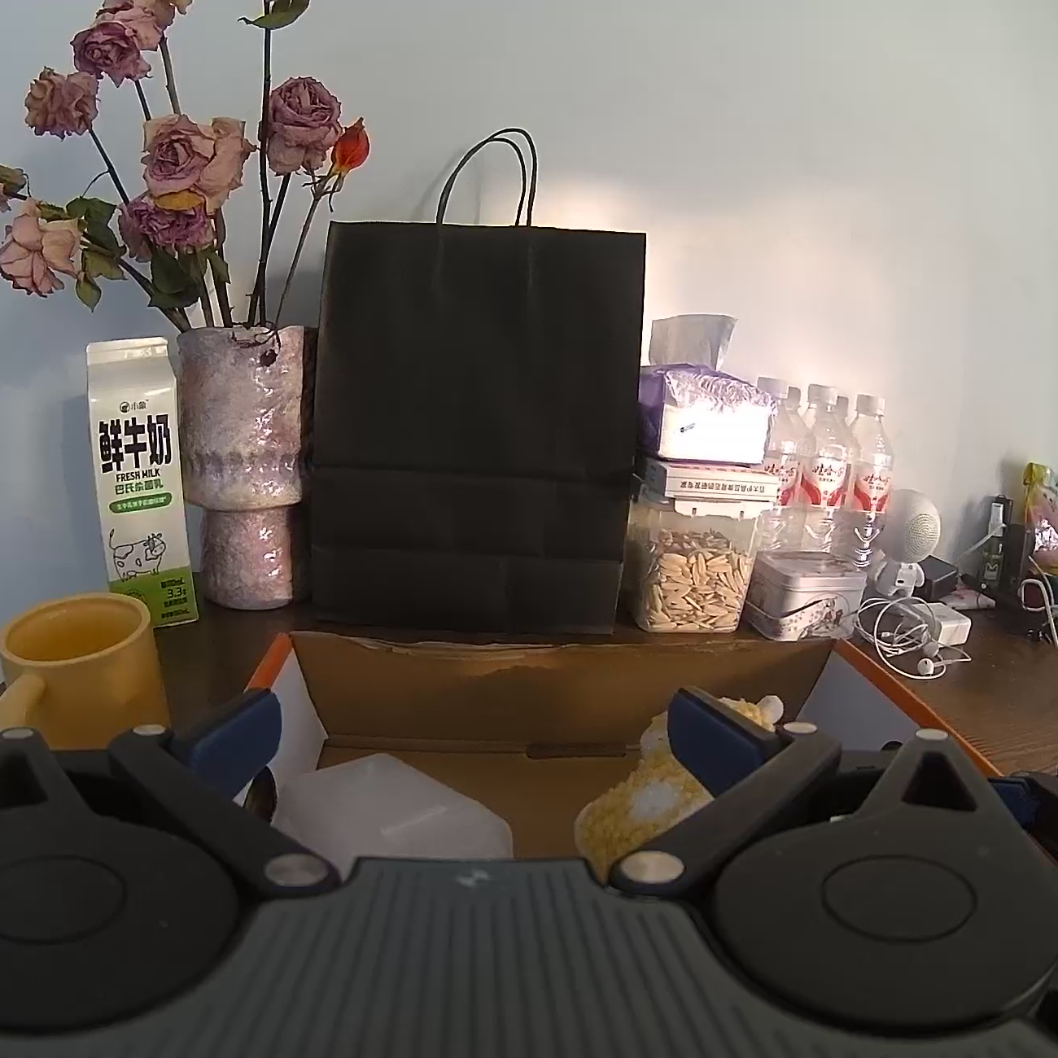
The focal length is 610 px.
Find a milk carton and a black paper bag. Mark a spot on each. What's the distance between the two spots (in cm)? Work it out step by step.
Milk carton: at (141, 481), depth ≈ 41.6 cm
Black paper bag: at (480, 424), depth ≈ 46.1 cm
Offset in the image plane ≈ 26.4 cm
Depth offset = 46.1 - 41.6 = 4.5 cm
Distance = √(offset in the image plane² + depth offset²) = √(26.4² + 4.5²) = 26.8 cm
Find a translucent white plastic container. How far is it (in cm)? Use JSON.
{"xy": [391, 806], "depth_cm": 21.5}
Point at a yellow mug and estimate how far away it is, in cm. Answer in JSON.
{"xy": [76, 668], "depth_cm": 24.6}
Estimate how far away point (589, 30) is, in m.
0.446
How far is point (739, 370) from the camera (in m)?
0.553
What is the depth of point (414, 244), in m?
0.434
